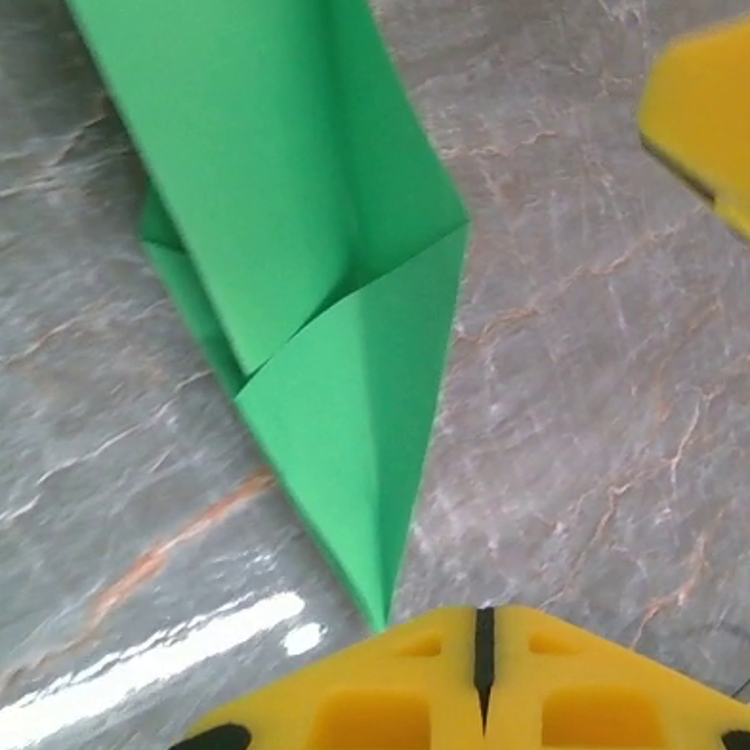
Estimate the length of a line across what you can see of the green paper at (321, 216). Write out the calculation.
Physical size ≈ 7.4 cm
Opposite edges: (166, 284), (439, 166)
Size in pixels = √((439 - 166)² + (284 - 166)²) = 297 px
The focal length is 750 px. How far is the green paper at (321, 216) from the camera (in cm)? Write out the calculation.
Depth = focal length × physical size / size in pixels = 750 × 7.4 / 297 = 18.7 cm
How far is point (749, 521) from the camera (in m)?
0.395
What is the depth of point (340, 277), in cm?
19.6
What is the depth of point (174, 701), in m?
0.180
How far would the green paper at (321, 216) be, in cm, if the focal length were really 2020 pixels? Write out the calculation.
Depth = focal length × physical size / size in pixels = 2020 × 7.4 / 297 = 50.3 cm
